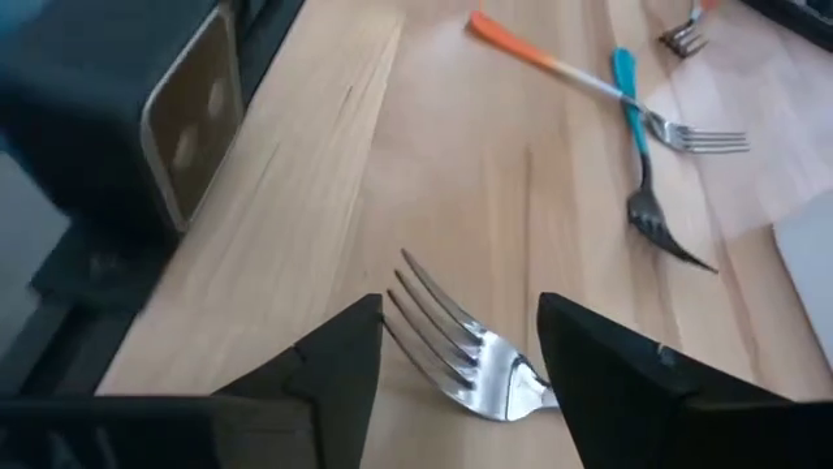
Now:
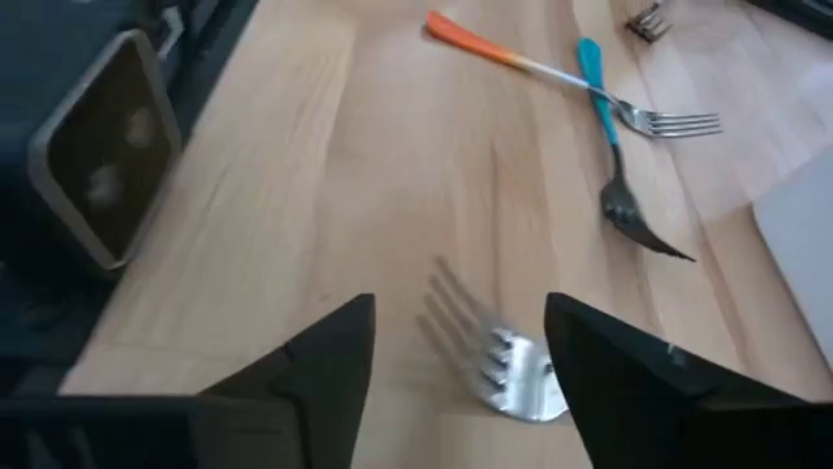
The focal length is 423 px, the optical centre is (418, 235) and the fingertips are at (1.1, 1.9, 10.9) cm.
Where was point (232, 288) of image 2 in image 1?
[281, 259]
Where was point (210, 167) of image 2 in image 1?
[264, 141]
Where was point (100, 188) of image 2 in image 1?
[182, 149]
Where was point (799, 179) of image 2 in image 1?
[820, 205]
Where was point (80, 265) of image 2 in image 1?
[160, 220]
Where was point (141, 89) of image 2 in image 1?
[222, 63]
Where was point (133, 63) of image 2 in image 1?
[221, 37]
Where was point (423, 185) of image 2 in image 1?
[460, 180]
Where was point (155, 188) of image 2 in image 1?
[219, 155]
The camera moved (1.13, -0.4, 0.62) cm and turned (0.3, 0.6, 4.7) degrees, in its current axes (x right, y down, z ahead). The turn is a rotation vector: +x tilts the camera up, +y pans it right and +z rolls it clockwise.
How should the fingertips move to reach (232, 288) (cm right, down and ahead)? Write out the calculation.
Match in image 1: (281, 259)
Lens distortion: small
Without the rotation = (281, 259) rotated by (-0.3, -0.6, -4.7) degrees = (279, 273)
Disparity in x = 279 - 232 = 47 px
Pixels from centre = 279 - 418 = -139 px
Depth = (focal length × move right - pixels from centre × move ahead) / disparity = (423 × 1.13 - (-139) × 0.62) / 47 = (477.99 - (-86.18)) / 47 = 564.17 / 47 = 12.0 cm
Right of the camera = (x - centre x) × depth / focal length = (232 - 418) × 12.0 / 423 = -5.3 cm
Down from the camera = (y - centre y) × depth / focal length = (288 - 235) × 12.0 / 423 = 1.5 cm
Offset = (right, down, depth) - fingertips = (-5.3, 1.5, 12.0) - (1.1, 1.9, 10.9) = (-6.4, -0.4, 1.1) cm
Between the fingers? no
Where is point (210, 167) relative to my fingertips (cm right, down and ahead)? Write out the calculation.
Match in image 1: (264, 141)
Lens distortion: small
Without the rotation = (264, 141) rotated by (-0.3, -0.6, -4.7) degrees = (252, 156)
Disparity in x = 252 - 210 = 42 px
Pixels from centre = 252 - 418 = -166 px
Depth = (focal length × move right - pixels from centre × move ahead) / disparity = (423 × 1.13 - (-166) × 0.62) / 42 = (477.99 - (-102.92)) / 42 = 580.91 / 42 = 13.8 cm
Right of the camera = (x - centre x) × depth / focal length = (210 - 418) × 13.8 / 423 = -6.8 cm
Down from the camera = (y - centre y) × depth / focal length = (167 - 235) × 13.8 / 423 = -2.2 cm
Offset = (right, down, depth) - fingertips = (-6.8, -2.2, 13.8) - (1.1, 1.9, 10.9) = (-7.9, -4.1, 2.9) cm
Between the fingers? no
